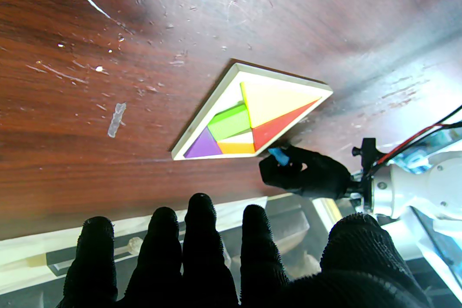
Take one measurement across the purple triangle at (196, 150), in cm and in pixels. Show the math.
Physical span ≈ 4.8 cm
Edges: (186, 157), (214, 140)
Span in pixels = √((214 - 186)² + (157 - 140)²) = 33 px
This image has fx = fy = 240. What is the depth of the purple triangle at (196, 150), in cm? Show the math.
Depth = focal length · physical span / span in pixels = 240 · 4.8 / 33 = 34.9 cm
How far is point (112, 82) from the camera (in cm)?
19.5
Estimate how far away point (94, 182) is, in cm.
34.6
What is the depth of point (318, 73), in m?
0.273
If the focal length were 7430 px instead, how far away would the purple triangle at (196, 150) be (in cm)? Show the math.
Depth = focal length · physical span / span in pixels = 7430 · 4.8 / 33 = 1080.7 cm
